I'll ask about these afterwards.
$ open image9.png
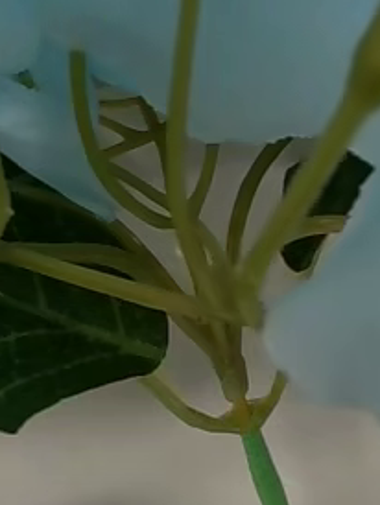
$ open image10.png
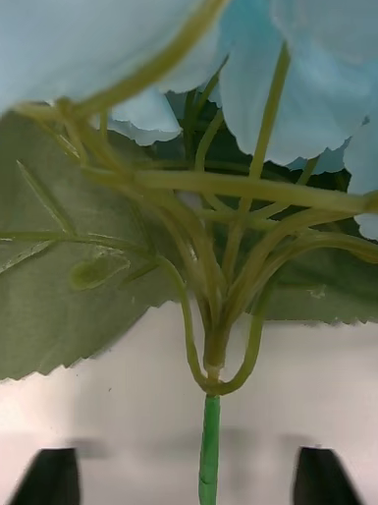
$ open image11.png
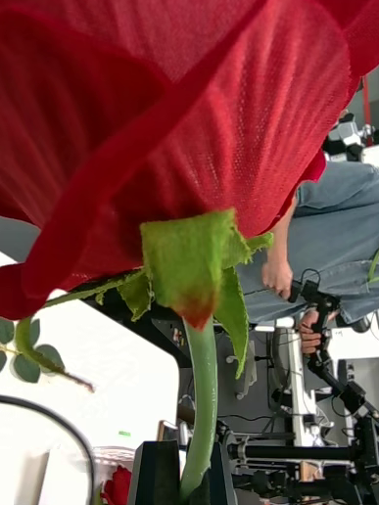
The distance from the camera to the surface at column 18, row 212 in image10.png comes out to 10 cm.
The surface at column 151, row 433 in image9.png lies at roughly 14 cm from the camera.
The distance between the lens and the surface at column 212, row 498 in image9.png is 14 cm.
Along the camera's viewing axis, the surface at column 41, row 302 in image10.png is 10 cm out.
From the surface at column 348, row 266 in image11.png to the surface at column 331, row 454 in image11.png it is 52 cm.
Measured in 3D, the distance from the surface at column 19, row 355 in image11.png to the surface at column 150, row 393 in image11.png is 39 cm.
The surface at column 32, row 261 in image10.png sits 10 cm from the camera.
